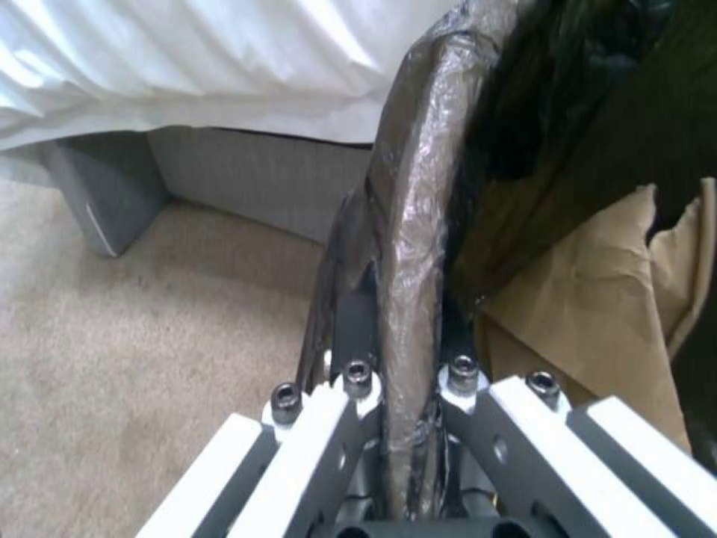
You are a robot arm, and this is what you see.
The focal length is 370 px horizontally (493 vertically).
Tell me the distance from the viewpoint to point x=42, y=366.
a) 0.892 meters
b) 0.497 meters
b) 0.497 meters
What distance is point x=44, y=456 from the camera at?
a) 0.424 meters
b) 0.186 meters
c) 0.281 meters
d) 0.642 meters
a) 0.424 meters
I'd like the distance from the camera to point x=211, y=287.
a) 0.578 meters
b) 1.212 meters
a) 0.578 meters
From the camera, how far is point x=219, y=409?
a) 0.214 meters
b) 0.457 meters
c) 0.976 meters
b) 0.457 meters
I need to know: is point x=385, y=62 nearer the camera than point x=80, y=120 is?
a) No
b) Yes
b) Yes
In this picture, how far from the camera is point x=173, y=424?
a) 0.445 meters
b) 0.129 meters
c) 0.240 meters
a) 0.445 meters
